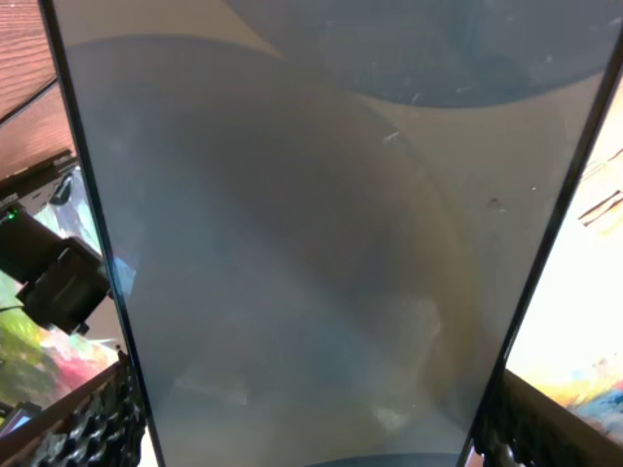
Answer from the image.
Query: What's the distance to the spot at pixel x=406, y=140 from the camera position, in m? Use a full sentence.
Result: The spot at pixel x=406, y=140 appears at a camera distance of 0.066m.
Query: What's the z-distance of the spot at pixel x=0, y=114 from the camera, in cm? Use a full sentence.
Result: The spot at pixel x=0, y=114 has a depth from the camera of 35.9cm.
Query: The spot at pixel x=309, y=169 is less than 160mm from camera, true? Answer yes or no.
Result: yes
